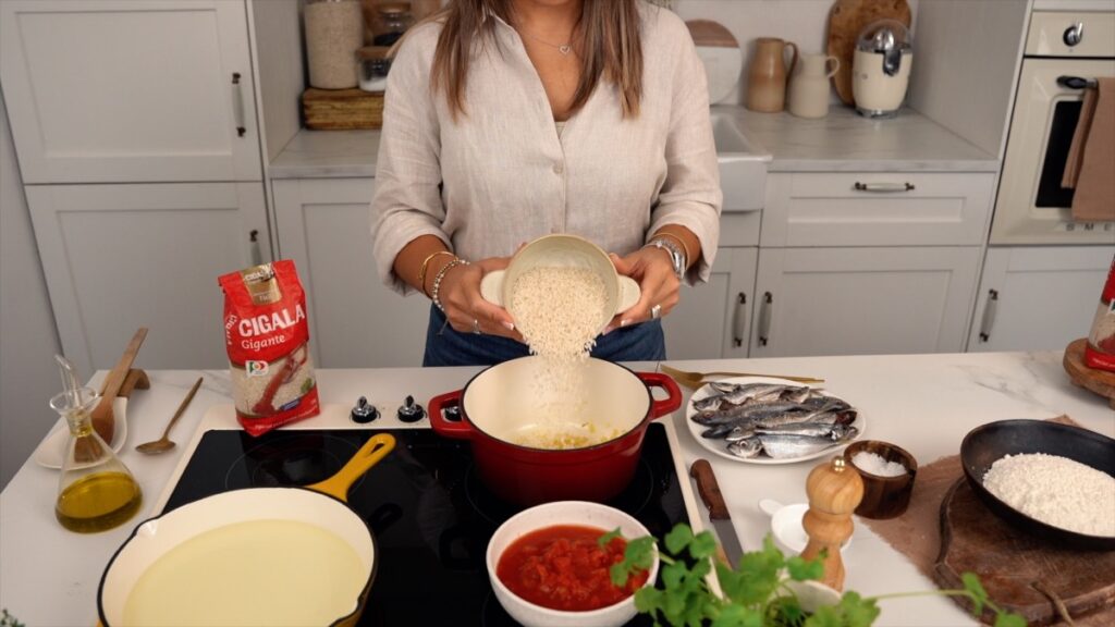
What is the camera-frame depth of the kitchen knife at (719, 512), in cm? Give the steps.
Edges: (696, 459), (738, 562)
Physical span parallel to the image plane ≈ 12.6 cm
Apparent span = √((738 - 696)² + (562 - 459)²) = 111 px
Focal length ≈ 910 px
Depth = focal length · physical span / apparent span = 910 · 12.6 / 111 = 103.3 cm
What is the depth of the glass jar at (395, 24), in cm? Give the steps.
Edges: (373, 23), (413, 23)
Physical span parallel to the image plane ≈ 11.5 cm
Apparent span = 413 - 373 = 40 px
Depth = focal length · physical span / apparent span = 910 · 11.5 / 40 = 261.6 cm
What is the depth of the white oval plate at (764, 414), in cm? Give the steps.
Edges: (685, 416), (864, 425)
Physical span parallel to the image plane ≈ 22.6 cm
Apparent span = √((864 - 685)² + (425 - 416)²) = 179 px
Depth = focal length · physical span / apparent span = 910 · 22.6 / 179 = 114.9 cm
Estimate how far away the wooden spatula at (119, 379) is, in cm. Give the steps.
Edges: (140, 327), (103, 440)
Physical span parallel to the image plane ≈ 15.7 cm
Apparent span = √((140 - 103)² + (440 - 327)²) = 119 px
Depth = focal length · physical span / apparent span = 910 · 15.7 / 119 = 120.1 cm
